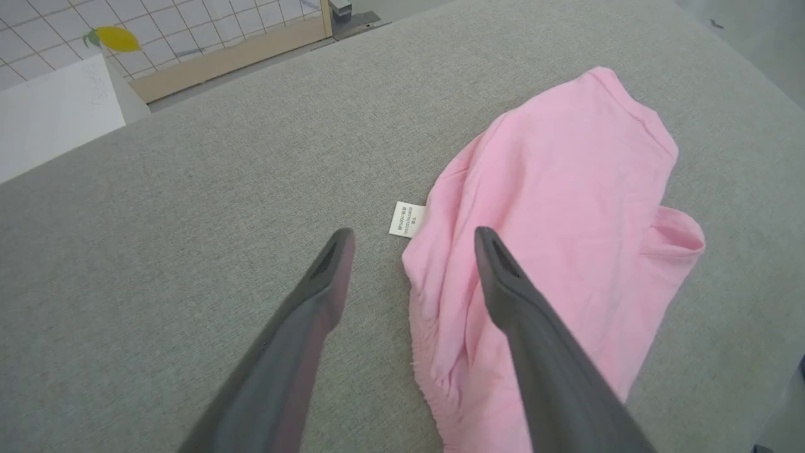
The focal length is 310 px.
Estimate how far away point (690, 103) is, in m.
0.336
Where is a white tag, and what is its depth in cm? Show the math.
Location: (408, 219)
Edge pixels: (403, 236), (410, 203)
Size in the image = √((410 - 403)² + (236 - 203)²) = 34 px
Real size ≈ 2.6 cm
Depth = focal length · real size / size in the image = 310 · 2.6 / 34 = 23.7 cm
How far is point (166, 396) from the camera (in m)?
0.166
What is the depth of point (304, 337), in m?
0.070
